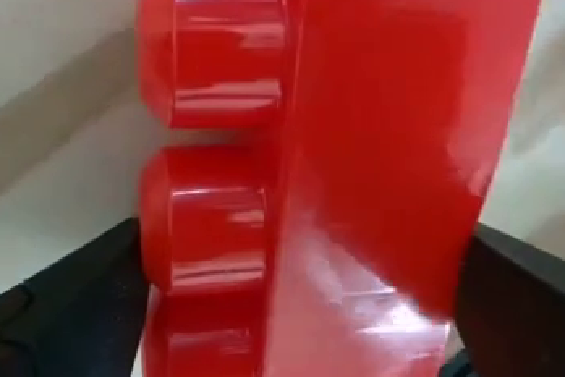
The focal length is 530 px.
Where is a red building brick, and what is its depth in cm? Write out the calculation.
Position in the image: (382, 170)
Edge pixels: (141, 186), (488, 186)
Apparent size = 488 − 141 = 347 px
Actual size ≈ 5.9 cm
Distance from the camera = focal length × actual size ÷ apparent size = 530 × 5.9 ÷ 347 = 9.0 cm
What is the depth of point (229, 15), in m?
0.075
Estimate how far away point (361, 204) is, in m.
0.086
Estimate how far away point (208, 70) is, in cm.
7.6
